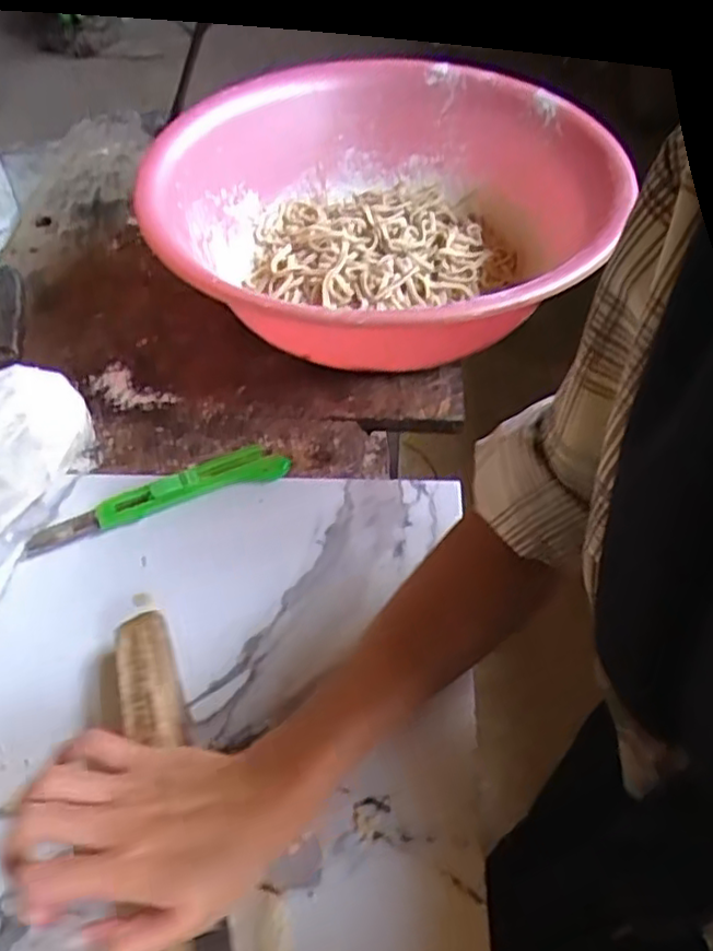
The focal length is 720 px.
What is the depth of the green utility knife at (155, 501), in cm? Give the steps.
Opposite edges: (25, 544), (291, 460)
Real span parallel to the image plane ≈ 20.6 cm
Span in the image = √((291 - 25)² + (544 - 460)²) = 279 px
Depth = focal length × real span / span in the image = 720 × 20.6 / 279 = 53.2 cm
